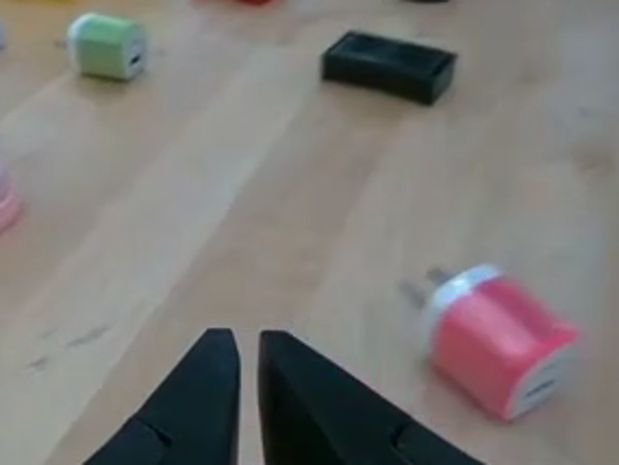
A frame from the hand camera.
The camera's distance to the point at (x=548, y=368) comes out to 20.9 cm.
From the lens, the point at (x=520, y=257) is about 27.7 cm away.
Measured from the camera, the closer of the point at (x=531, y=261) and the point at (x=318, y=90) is the point at (x=531, y=261).
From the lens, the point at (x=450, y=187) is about 31.1 cm away.
